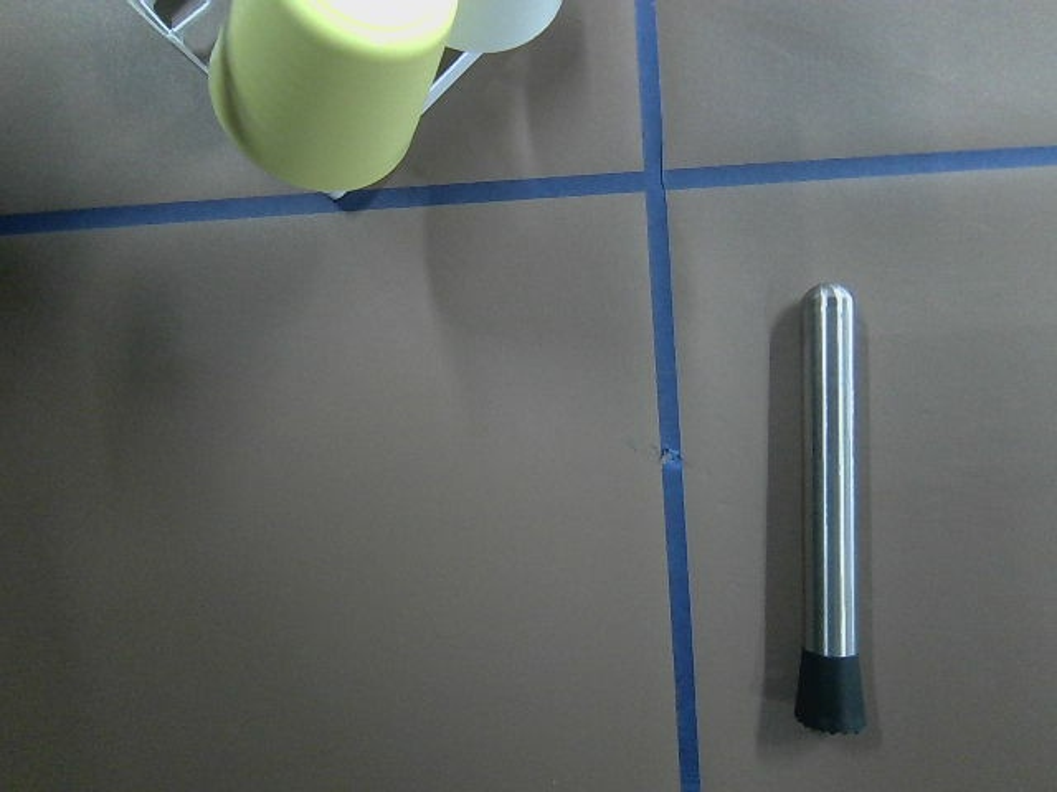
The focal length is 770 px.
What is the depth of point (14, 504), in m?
0.373
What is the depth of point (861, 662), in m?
0.376
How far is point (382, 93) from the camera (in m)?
0.231
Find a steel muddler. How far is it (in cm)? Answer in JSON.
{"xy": [826, 494], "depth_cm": 36.5}
